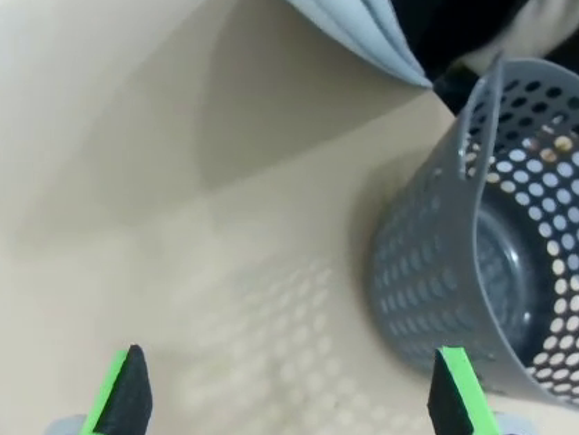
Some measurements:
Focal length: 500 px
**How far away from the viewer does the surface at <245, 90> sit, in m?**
0.476 m

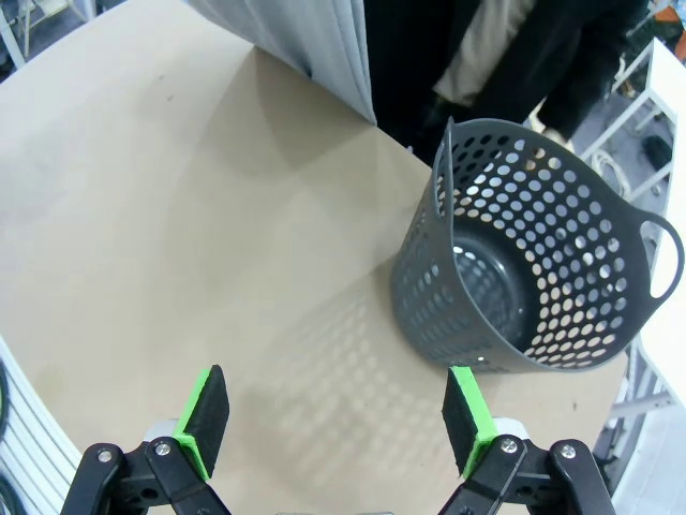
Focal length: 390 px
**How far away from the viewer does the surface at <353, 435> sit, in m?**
0.397 m

